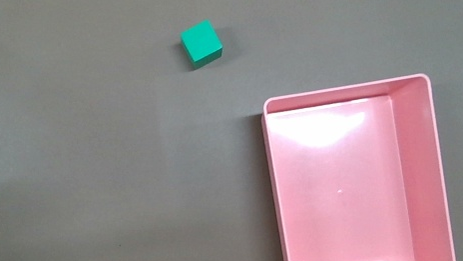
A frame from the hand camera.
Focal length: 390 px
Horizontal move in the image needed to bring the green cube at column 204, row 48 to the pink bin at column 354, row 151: right.
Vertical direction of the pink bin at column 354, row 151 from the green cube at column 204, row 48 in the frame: down
